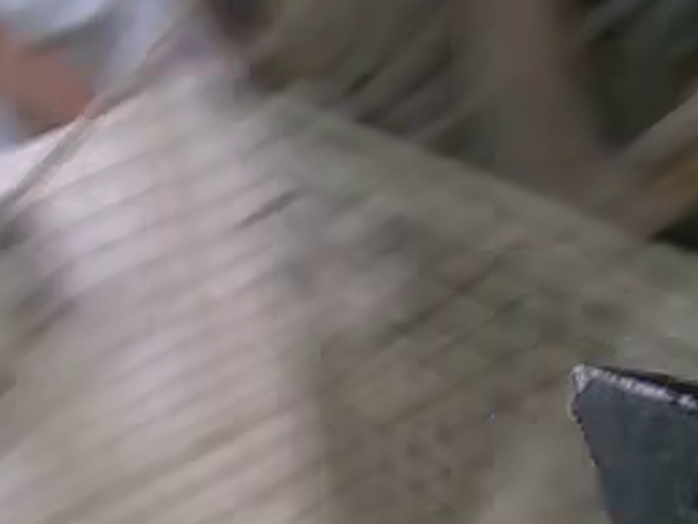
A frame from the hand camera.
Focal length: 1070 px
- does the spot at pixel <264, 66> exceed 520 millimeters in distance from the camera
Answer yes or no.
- no
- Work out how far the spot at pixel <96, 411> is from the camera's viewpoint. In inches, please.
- Looks like 18.7 inches.
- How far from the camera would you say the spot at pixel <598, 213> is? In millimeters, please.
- It's 192 millimeters away.
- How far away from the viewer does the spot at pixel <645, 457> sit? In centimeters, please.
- It's about 9.6 centimeters away.
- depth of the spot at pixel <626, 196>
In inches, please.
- Estimated at 7.4 inches.
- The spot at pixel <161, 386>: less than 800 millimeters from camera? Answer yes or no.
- yes
